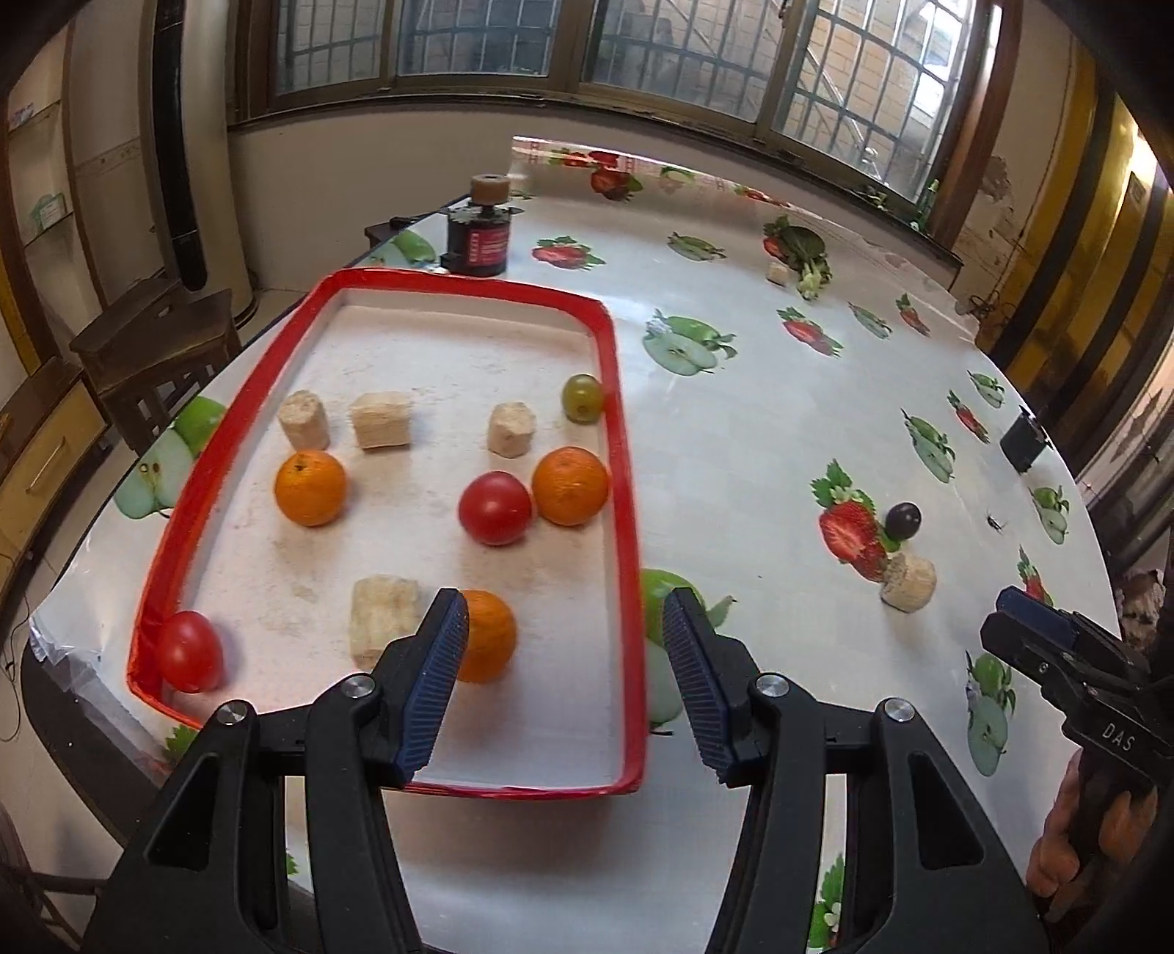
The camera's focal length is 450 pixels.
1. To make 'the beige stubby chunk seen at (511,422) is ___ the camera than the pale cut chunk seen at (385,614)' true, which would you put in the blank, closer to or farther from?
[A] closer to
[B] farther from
B
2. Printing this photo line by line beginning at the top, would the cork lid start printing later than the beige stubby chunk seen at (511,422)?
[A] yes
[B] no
B
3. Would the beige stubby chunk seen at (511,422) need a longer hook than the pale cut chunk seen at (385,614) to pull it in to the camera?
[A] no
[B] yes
B
